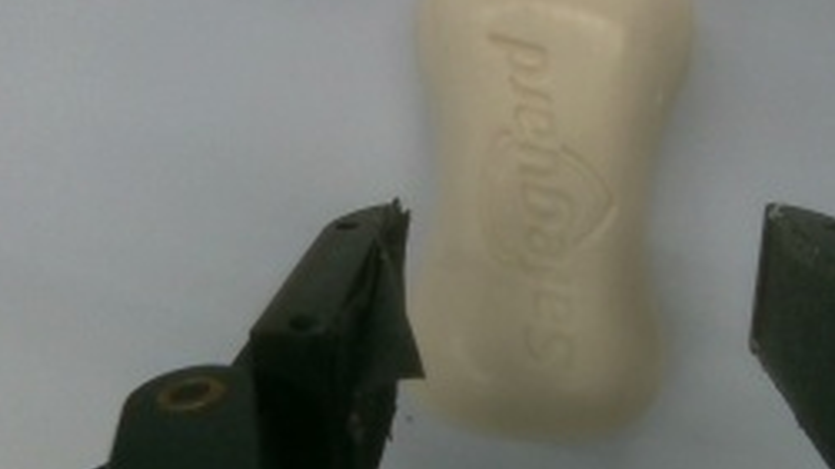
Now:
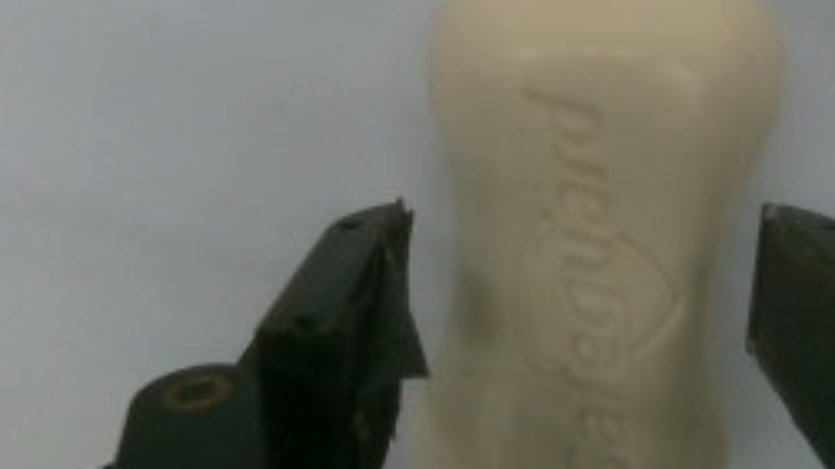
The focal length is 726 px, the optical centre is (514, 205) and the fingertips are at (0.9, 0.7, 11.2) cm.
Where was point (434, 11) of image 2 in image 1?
out of view
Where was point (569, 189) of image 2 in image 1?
[523, 111]
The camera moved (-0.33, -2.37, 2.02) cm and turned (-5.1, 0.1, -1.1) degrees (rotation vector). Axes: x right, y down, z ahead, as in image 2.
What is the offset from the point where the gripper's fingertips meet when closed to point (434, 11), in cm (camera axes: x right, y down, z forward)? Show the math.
Match in image 1: out of view, so can't triangulate
Depth by eye ≈ 12.6 cm
Right of the camera = (x − centre x) × depth ÷ focal length = (434 − 514) × 12.6 ÷ 726 = -1.4 cm
Down from the camera = (y − centre y) × depth ÷ focal length = (11 − 205) × 12.6 ÷ 726 = -3.4 cm
Offset = (right, down, depth) − fingertips = (-1.4, -3.4, 12.6) − (0.9, 0.7, 11.2) = (-2.3, -4.1, 1.4) cm
If I closed now, would that point be between the fingertips? no
